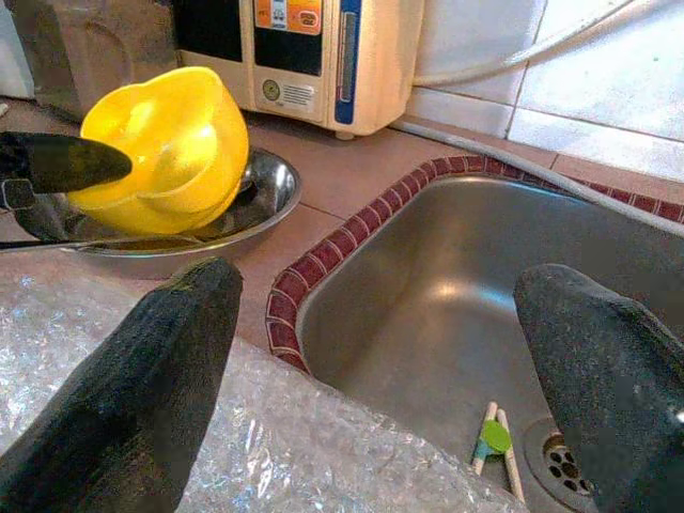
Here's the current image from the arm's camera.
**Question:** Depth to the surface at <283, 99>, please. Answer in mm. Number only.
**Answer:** 393

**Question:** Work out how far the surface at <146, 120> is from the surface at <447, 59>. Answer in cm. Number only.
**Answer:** 32.8

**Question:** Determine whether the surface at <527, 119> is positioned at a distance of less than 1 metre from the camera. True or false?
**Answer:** True

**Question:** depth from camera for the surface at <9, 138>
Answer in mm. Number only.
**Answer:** 188

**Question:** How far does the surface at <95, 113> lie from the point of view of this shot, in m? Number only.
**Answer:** 0.269

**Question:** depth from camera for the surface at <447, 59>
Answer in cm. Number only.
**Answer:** 46.0

